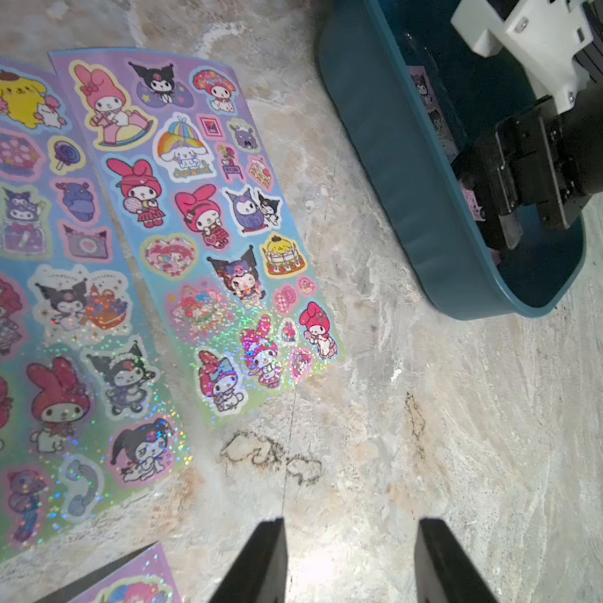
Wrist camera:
**Question:** Suppose the left side of the image were blacked out. Would the part of the shallow dark teal plastic tub @ (471, 289) be hidden?
**Answer:** no

**Question:** Splitting the photo down the middle, which half would be safe to throw away if the part of the shallow dark teal plastic tub @ (471, 289) is needed, right or left?
**Answer:** left

